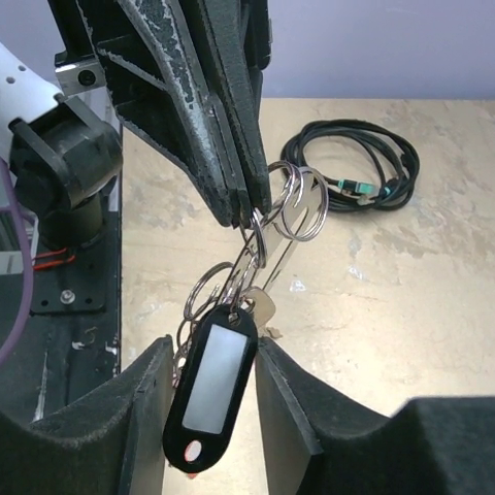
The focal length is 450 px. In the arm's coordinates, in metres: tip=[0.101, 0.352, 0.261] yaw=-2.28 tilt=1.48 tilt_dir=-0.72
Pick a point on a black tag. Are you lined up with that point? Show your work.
Black tag: at (213, 396)
Spot straight below the gripper: (215, 332)
Error right in the image ~ 0.000 m
Error up in the image ~ -0.023 m
Image right, in the arm's axes = (cos(yaw), sin(yaw)) = (cos(-2.28), sin(-2.28)) = (-0.651, -0.759)
Image up, in the arm's axes = (-sin(yaw), cos(yaw)) = (0.759, -0.651)
Move = error right * image right + error up * image up = 0.000 * (-0.651, -0.759) + (-0.023) * (0.759, -0.651) = (-0.017, 0.015) m
New position = tip + move = (0.101, 0.352) + (-0.017, 0.015) = (0.084, 0.367) m
Length of the move = sqrt((-0.017)**2 + 0.015**2) = 0.023 m
Lined up (within 0.02 m)? 0.023 >= 0.02, so no
